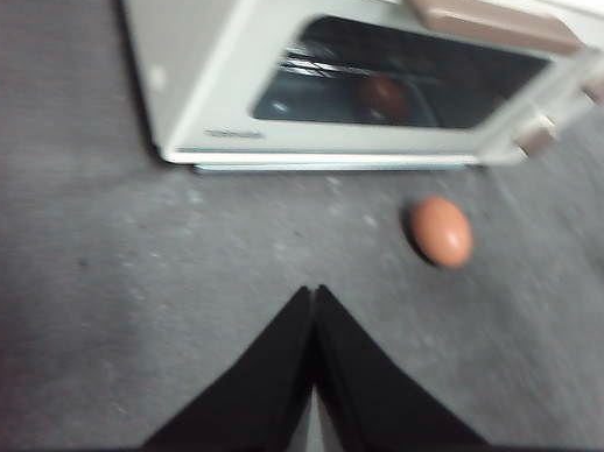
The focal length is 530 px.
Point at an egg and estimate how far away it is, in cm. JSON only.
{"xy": [441, 230], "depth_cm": 42.2}
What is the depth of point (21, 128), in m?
0.330
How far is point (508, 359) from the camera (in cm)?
41.5
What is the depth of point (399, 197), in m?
0.465
